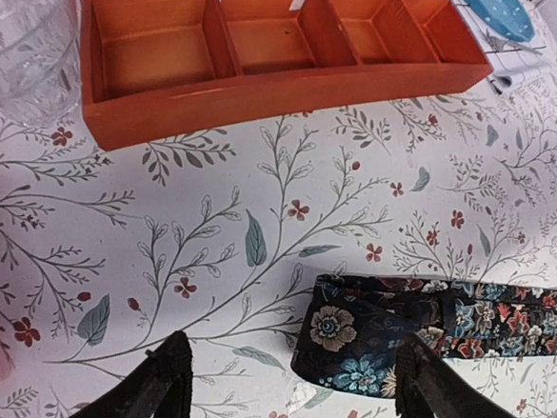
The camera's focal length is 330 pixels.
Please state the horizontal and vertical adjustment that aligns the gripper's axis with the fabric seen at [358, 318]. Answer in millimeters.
right by 33 and down by 41

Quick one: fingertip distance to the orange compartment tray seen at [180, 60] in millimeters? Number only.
202

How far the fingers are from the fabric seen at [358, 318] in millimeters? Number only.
72

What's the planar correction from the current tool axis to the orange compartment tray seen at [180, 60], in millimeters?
left by 82 and up by 77

